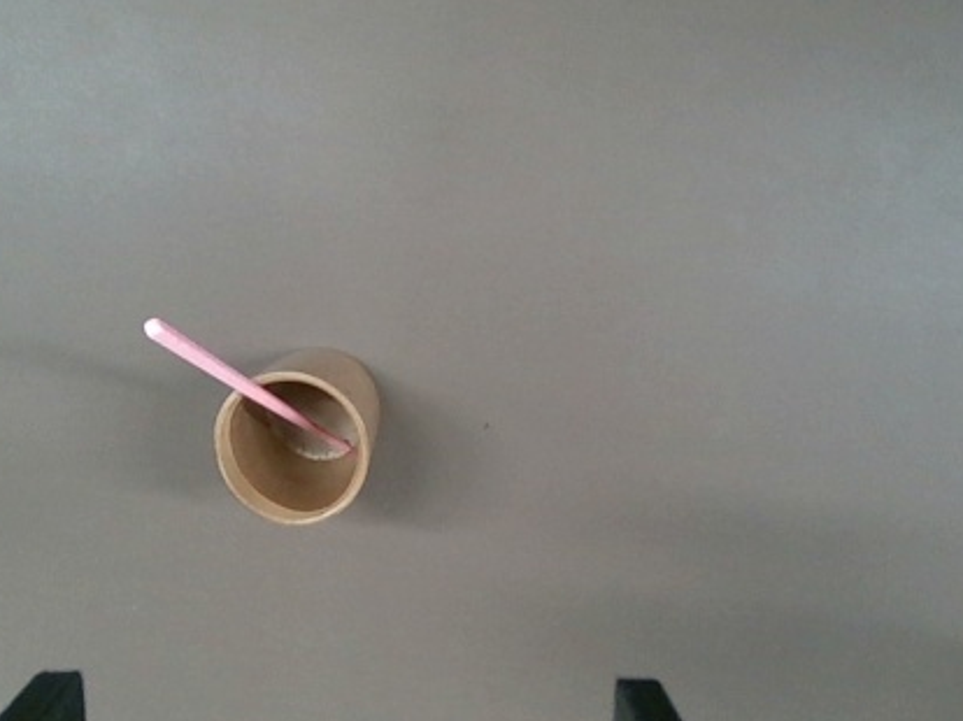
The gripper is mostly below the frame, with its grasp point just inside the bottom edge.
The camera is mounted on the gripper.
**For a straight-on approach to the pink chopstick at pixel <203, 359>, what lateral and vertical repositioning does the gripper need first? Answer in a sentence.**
In the wrist camera view, aligning the jaws with the pink chopstick at pixel <203, 359> takes a move of 8.7 cm to the left and 3.5 cm up.

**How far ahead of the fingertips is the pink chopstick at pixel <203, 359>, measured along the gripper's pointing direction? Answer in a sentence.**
The along-axis distance from the fingertips to the pink chopstick at pixel <203, 359> works out to 26.4 cm.

